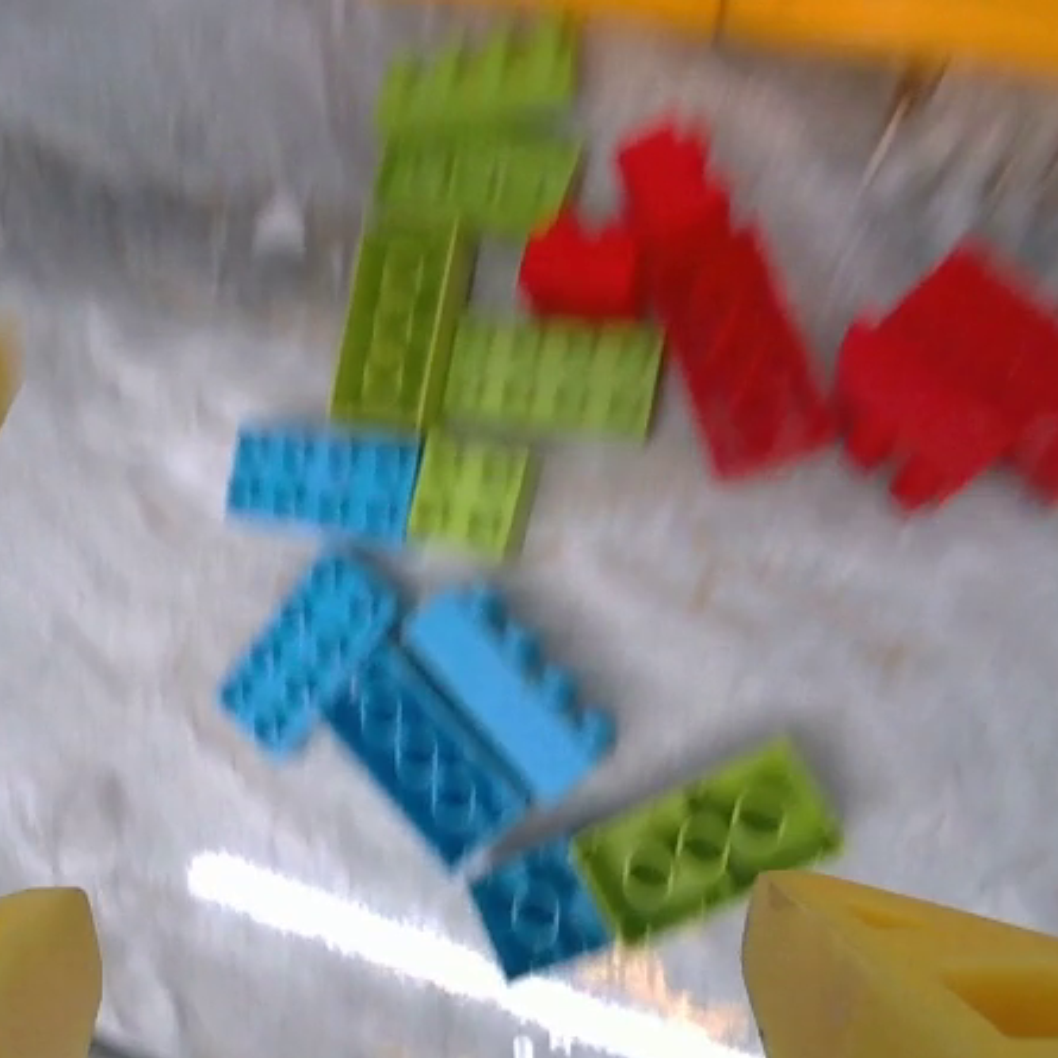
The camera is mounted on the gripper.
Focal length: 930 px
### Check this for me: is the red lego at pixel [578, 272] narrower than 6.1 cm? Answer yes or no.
yes

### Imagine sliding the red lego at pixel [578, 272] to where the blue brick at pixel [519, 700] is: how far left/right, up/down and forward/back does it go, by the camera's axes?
left by 1.7 cm, down by 11.8 cm, back by 0.5 cm

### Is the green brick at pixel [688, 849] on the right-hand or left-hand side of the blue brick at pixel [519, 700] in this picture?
right

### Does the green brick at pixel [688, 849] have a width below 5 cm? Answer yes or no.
yes

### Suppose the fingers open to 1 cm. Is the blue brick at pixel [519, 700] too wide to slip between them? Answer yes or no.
yes

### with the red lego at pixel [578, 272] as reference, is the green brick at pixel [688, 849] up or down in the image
down

